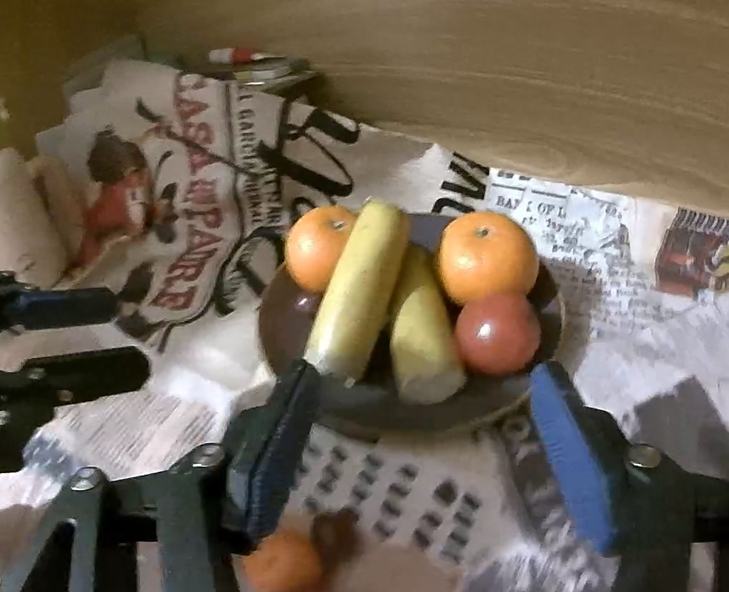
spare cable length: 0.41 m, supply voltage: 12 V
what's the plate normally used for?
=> It's normally used for holding or serving food.
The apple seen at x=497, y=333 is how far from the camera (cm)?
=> Roughly 22.2 cm.
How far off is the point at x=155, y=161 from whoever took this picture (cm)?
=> It's 37.4 cm away.
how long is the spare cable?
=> The spare cable is 0.41 m long.
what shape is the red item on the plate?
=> It's round, roughly like a ball.
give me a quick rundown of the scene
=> A dark round plate of fruit and cut yellow pieces sits on a surface covered with newspaper-print material. Dark gripper parts with blue pads reach in from the bottom and left, and there's a wood-grain panel behind. Another orange item is partly visible near the bottom edge.
